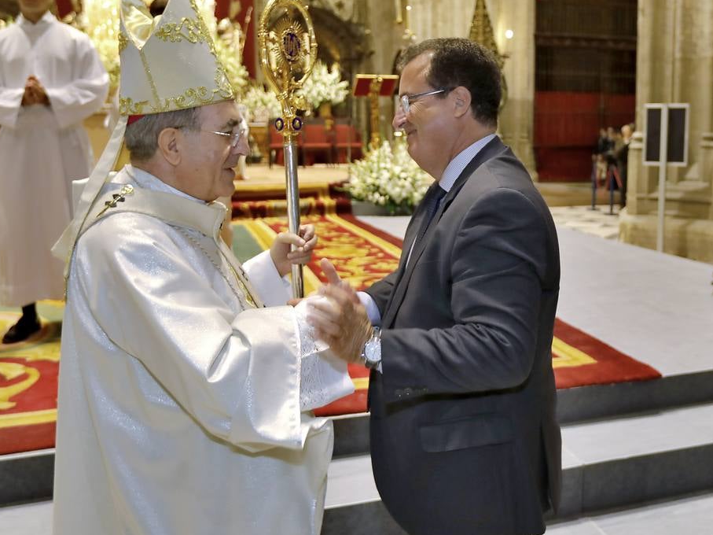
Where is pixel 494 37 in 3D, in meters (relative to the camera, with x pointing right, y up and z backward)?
(2.29, 3.82, -11.89)

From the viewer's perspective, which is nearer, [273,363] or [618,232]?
[273,363]

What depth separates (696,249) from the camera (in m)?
7.02

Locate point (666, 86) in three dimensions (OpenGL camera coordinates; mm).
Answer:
(3119, 1830, -7313)

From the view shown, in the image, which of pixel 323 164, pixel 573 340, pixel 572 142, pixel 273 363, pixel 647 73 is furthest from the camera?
pixel 572 142

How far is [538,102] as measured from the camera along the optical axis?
1564 cm

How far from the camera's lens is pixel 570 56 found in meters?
15.9

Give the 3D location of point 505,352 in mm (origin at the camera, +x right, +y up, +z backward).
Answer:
(287, -164, -1404)

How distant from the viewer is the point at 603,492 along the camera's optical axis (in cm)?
291

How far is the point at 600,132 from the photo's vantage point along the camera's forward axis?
1476 centimetres

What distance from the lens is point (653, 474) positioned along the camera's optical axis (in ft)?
9.79

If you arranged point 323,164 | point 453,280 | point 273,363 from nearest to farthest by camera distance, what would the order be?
1. point 273,363
2. point 453,280
3. point 323,164

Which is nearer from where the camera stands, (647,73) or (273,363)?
(273,363)

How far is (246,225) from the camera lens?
291 inches

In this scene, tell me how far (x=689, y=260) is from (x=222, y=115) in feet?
17.5

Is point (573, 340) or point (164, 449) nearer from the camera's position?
point (164, 449)

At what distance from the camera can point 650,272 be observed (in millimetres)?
5438

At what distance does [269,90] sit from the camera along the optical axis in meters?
13.2

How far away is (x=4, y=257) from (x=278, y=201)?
186 inches

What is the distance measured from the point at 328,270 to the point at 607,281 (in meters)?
4.17

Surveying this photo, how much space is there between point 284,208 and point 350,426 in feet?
18.2

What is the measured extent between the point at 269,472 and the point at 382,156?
7001 millimetres

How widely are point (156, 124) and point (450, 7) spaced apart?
468 inches
